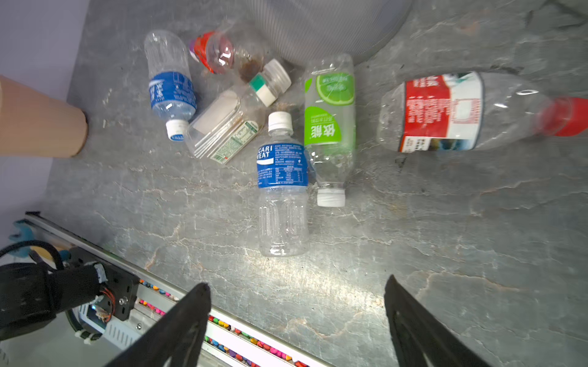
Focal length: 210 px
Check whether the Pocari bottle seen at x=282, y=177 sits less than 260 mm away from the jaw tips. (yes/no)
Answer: yes
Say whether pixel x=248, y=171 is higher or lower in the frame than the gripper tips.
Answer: higher
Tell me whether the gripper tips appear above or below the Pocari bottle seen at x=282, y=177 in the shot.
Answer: below
